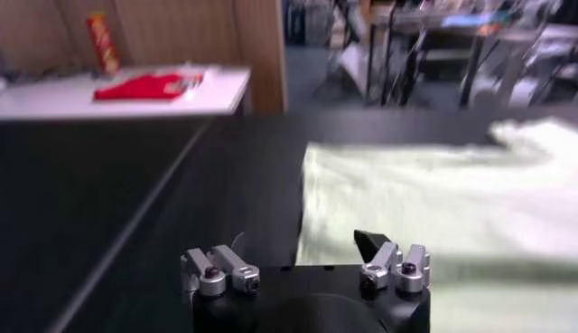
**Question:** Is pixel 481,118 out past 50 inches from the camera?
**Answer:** No

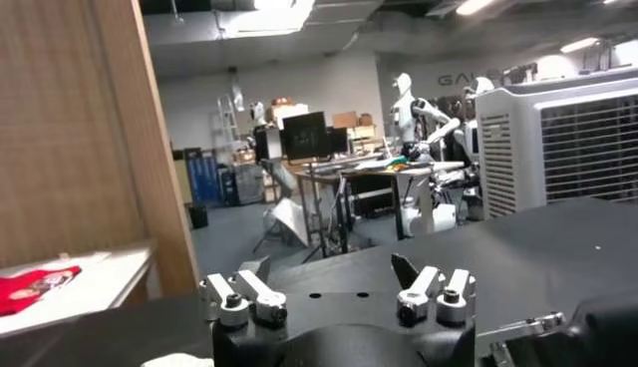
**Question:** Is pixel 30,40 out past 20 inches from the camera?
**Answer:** Yes

